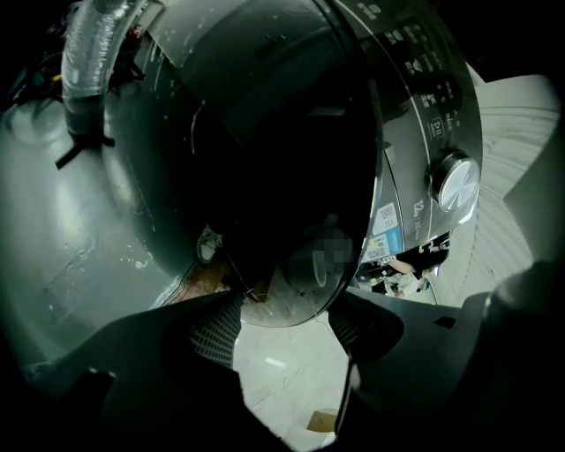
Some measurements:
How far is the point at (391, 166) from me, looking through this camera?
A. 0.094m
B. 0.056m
A
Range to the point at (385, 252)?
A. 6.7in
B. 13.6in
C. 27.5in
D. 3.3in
A
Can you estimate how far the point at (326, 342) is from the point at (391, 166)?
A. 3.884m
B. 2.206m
B
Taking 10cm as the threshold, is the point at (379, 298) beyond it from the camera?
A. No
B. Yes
A
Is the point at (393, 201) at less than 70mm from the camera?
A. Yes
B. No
B
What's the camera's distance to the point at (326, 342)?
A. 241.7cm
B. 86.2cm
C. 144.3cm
C
